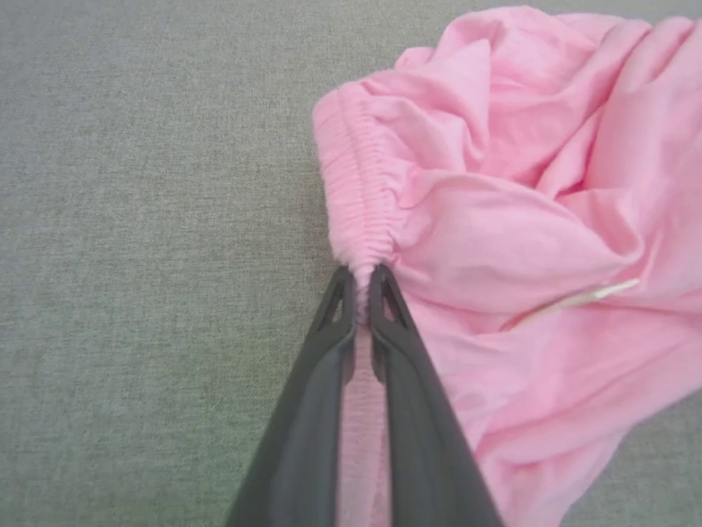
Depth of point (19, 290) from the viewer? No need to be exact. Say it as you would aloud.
fourteen centimetres
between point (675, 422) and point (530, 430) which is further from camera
point (675, 422)
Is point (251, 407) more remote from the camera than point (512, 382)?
yes
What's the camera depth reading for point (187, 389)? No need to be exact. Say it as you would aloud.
thirteen centimetres
